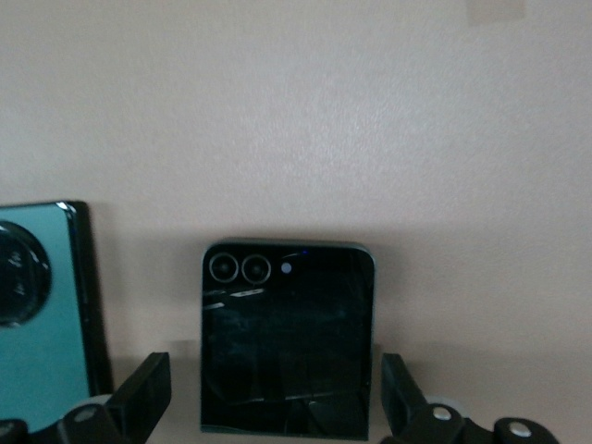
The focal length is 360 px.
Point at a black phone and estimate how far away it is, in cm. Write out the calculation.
Location: (288, 342)
Edge pixels: (201, 336), (371, 342)
Span in the image = sqrt((371 - 201)^2 + (342 - 336)^2) = 170 px
Actual span: about 7.0 cm
Distance from the camera = focal length * actual span / span in the image = 360 * 7.0 / 170 = 14.8 cm
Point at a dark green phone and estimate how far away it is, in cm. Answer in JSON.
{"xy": [41, 319], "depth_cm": 15.4}
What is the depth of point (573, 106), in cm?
14.6
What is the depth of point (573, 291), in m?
0.153
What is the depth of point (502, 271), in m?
0.153
